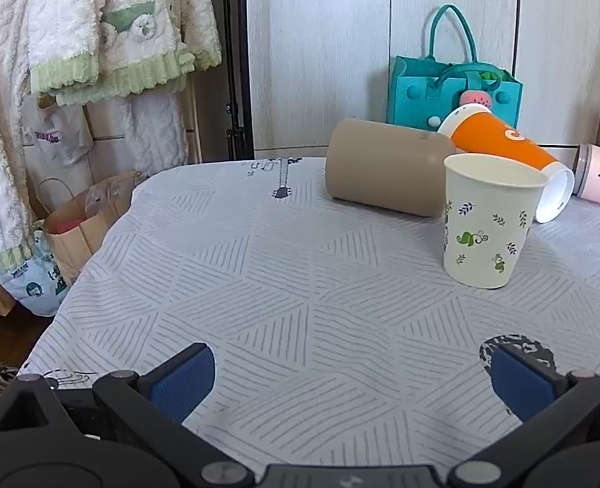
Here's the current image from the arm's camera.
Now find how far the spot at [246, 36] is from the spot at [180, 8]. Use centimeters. 18.1
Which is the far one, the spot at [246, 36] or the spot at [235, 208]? spot at [246, 36]
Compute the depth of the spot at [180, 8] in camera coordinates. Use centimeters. 84.0
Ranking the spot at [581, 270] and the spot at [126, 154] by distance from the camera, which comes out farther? spot at [126, 154]
